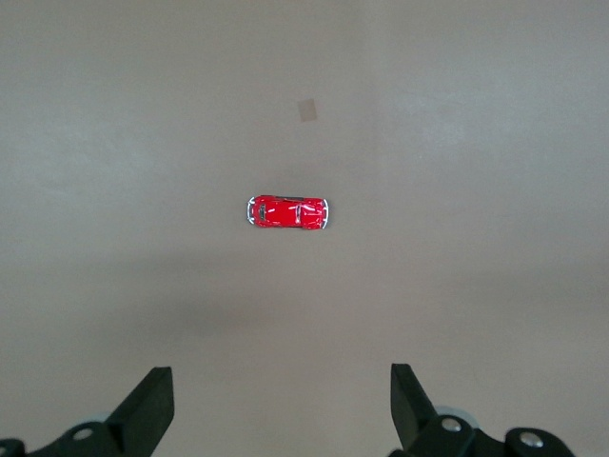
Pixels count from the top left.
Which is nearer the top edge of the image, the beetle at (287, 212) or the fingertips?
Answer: the beetle at (287, 212)
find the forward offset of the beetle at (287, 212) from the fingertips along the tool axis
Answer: approximately 34.9 centimetres
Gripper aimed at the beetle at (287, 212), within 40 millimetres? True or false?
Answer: false
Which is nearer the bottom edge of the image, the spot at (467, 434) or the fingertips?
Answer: the spot at (467, 434)
